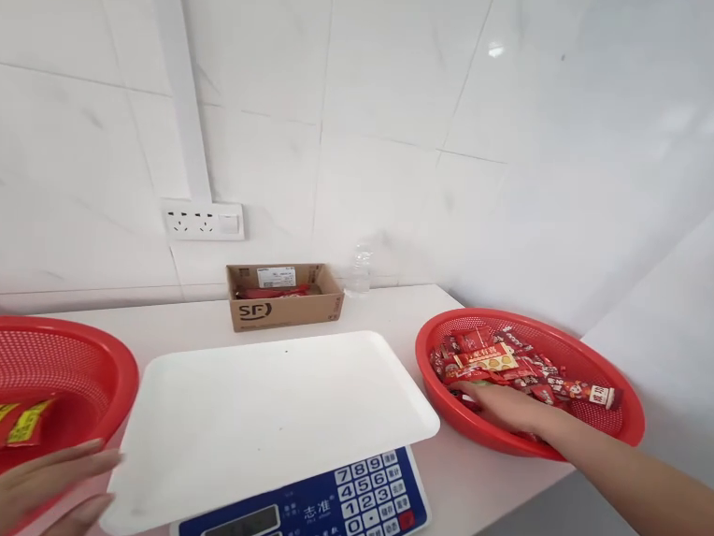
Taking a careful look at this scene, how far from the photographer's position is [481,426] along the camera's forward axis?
31.9 centimetres

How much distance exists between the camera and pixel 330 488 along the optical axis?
0.898 feet

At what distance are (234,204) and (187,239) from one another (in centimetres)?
12.0

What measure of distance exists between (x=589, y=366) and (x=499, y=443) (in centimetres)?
28.1

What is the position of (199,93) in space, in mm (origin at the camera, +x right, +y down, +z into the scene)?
(-207, -305, 461)

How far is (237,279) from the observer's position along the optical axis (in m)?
0.67

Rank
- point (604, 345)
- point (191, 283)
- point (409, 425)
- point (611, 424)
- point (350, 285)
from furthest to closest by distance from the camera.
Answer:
point (350, 285)
point (191, 283)
point (604, 345)
point (611, 424)
point (409, 425)

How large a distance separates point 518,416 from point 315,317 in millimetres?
425

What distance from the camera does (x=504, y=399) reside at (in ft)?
1.11

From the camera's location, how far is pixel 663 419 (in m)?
0.36

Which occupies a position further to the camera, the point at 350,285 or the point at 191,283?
the point at 350,285

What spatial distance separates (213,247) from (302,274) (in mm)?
189

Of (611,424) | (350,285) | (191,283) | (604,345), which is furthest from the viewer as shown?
(350,285)

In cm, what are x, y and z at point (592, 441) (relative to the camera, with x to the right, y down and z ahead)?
(24.2, 23.6, 25.4)

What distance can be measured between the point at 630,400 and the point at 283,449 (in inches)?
19.09

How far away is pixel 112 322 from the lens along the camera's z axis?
1021mm

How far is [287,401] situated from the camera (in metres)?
0.34

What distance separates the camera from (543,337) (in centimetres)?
52.4

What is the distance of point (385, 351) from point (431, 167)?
0.51 m

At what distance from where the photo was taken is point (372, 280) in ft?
2.49

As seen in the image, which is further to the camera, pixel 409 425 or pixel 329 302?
pixel 329 302

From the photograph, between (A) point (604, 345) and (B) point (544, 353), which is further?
(B) point (544, 353)

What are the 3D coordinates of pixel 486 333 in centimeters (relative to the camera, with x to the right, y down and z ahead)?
(24.2, 16.3, 51.3)
